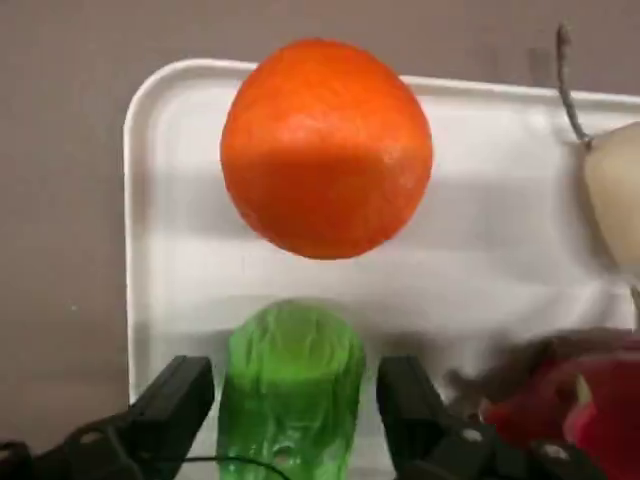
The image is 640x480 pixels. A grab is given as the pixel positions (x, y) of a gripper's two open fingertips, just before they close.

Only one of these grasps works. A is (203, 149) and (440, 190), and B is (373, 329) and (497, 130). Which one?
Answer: A

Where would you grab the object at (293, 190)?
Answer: [[219, 84], [423, 230]]

